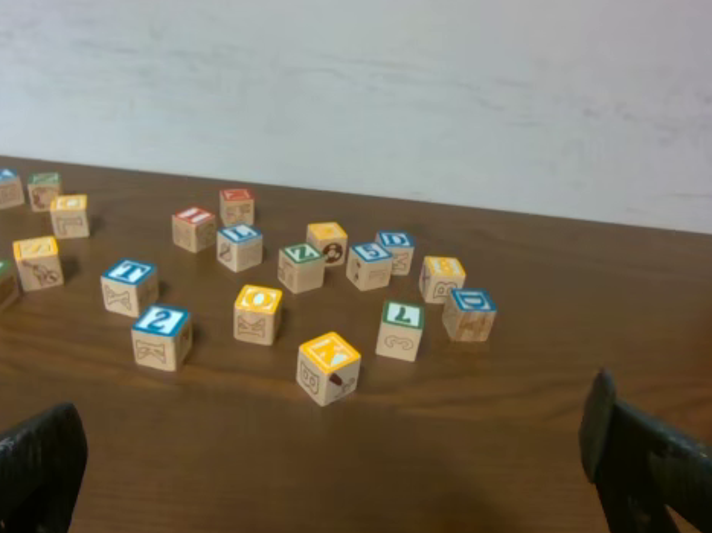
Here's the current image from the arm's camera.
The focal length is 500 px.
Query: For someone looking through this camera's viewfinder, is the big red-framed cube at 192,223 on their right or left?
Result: left
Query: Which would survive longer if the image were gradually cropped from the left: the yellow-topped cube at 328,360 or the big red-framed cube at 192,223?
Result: the yellow-topped cube
